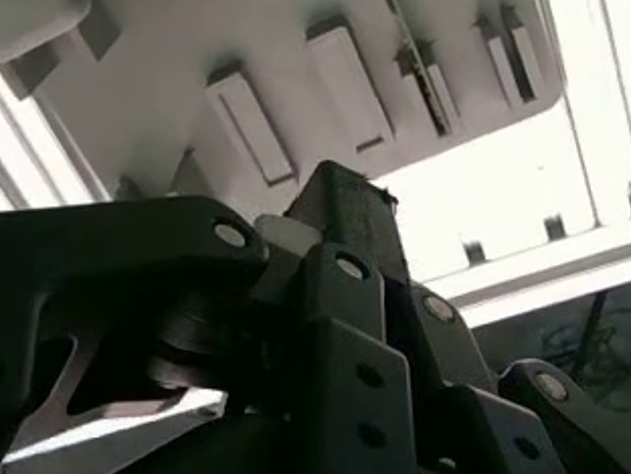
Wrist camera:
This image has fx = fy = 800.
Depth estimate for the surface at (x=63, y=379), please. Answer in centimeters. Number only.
9.9
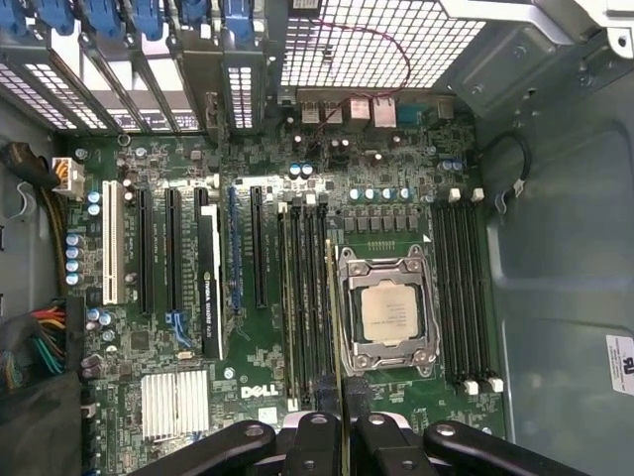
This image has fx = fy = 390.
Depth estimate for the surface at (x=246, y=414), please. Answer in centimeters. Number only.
28.3
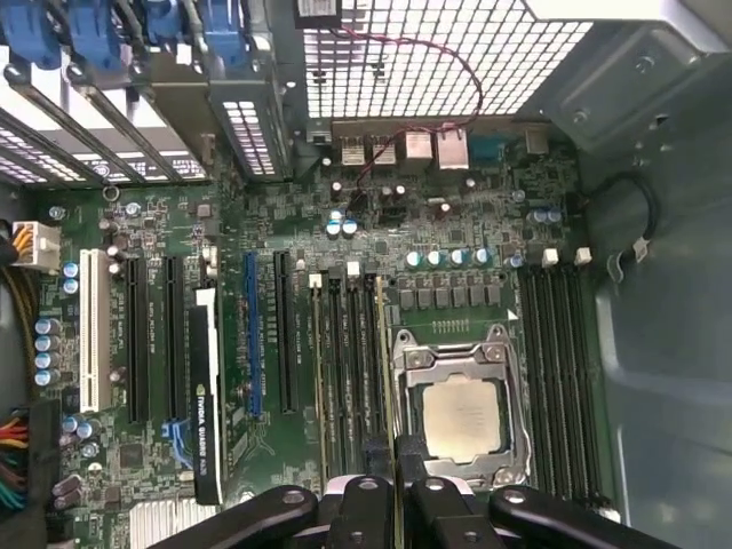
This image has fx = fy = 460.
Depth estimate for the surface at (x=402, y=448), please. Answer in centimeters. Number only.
14.9
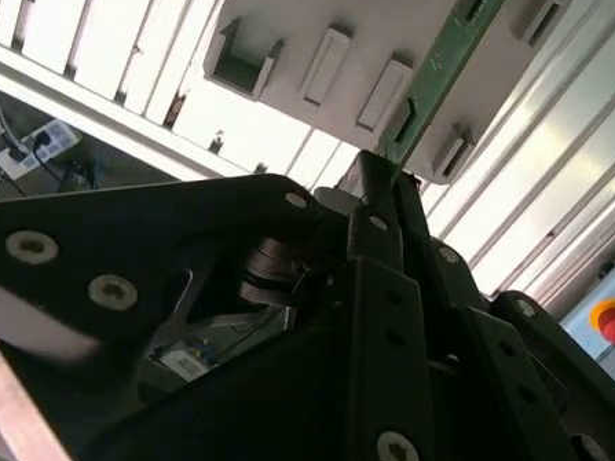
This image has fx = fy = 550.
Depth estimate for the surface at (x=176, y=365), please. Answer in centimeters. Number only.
174.4
